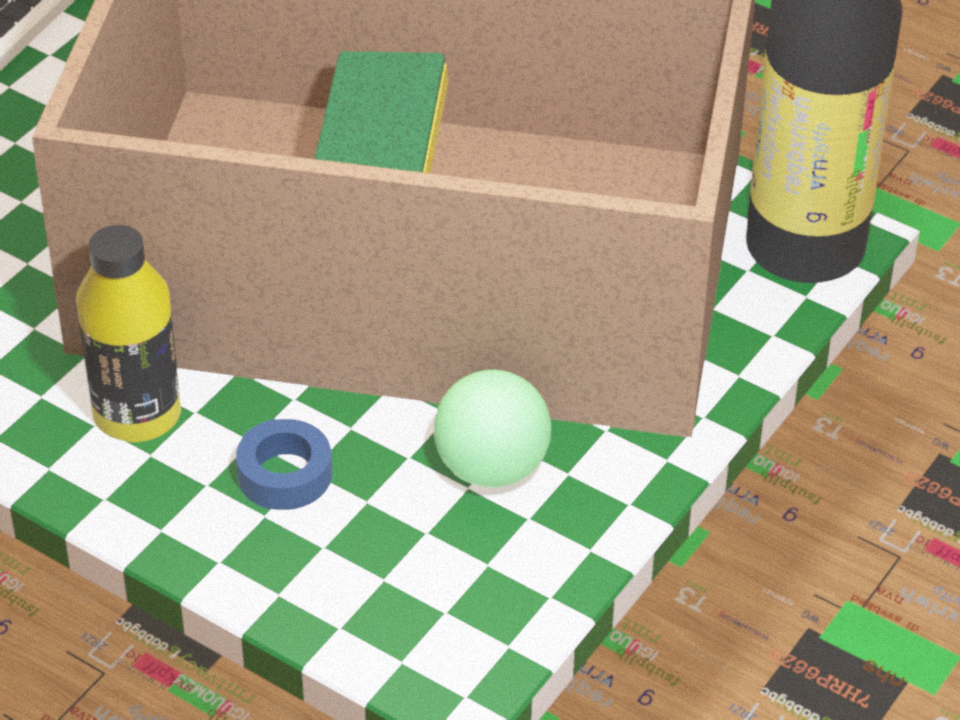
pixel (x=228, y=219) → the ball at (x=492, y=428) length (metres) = 0.19
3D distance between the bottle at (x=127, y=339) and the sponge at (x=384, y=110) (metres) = 0.24
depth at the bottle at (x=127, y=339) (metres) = 1.45
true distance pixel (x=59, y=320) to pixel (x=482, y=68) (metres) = 0.33
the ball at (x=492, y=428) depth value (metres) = 1.44
